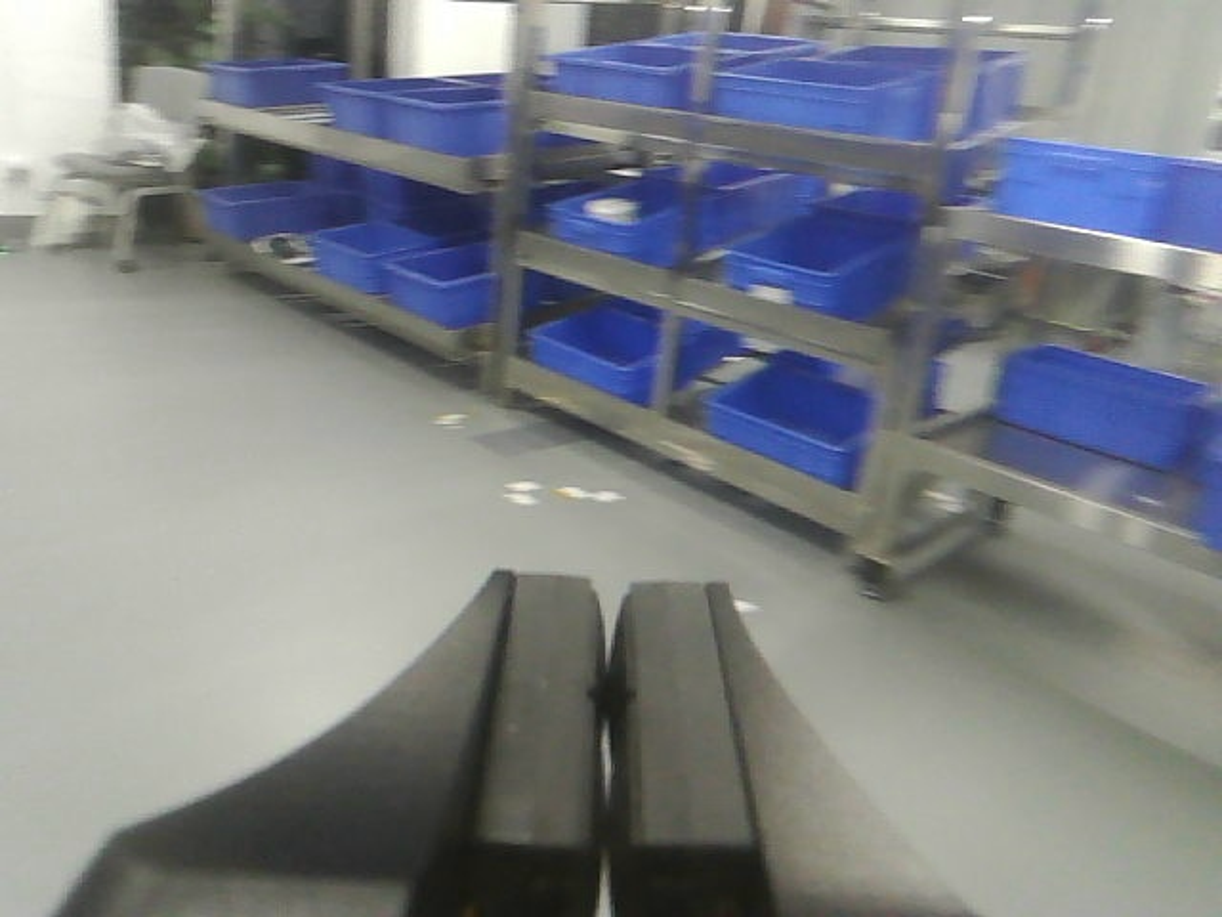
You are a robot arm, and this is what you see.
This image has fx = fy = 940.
> 0.4 m: is the blue bin @ (1083, 400) wider than that? (yes/no)
no
